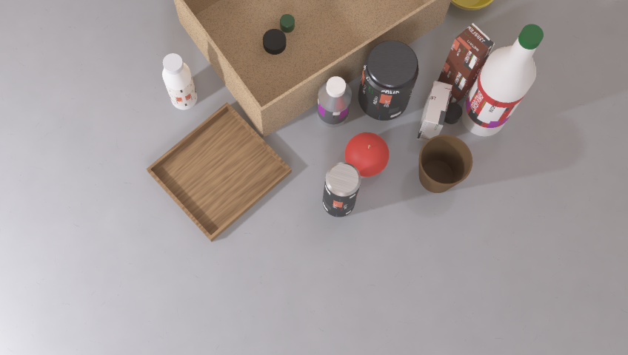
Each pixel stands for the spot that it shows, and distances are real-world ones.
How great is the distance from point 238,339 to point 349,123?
1.312ft

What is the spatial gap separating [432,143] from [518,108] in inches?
7.81

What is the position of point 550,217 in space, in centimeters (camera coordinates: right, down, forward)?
(38.7, 6.6, 134.8)

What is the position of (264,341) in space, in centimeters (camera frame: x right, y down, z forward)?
(-7.6, 25.5, 127.9)

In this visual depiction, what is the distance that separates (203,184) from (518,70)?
1.734 ft

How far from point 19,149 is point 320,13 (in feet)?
1.833

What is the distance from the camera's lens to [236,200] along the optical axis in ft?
4.397

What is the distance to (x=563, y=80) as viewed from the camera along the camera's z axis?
1421 millimetres

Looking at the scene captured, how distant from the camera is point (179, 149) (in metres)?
1.364

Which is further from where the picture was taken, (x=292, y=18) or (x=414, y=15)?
(x=292, y=18)

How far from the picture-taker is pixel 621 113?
1405mm

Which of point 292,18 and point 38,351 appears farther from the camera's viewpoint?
point 292,18

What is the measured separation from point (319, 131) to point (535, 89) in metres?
0.379

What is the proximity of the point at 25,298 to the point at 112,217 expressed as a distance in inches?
7.17

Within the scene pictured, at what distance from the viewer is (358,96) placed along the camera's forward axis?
138.3 centimetres

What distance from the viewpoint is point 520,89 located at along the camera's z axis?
3.952 ft

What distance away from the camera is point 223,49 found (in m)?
1.419

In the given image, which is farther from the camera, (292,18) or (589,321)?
(292,18)

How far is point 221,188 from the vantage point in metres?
1.346

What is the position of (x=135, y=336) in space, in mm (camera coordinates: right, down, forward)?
(-277, 246, 1276)

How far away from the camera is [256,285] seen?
1.304 meters
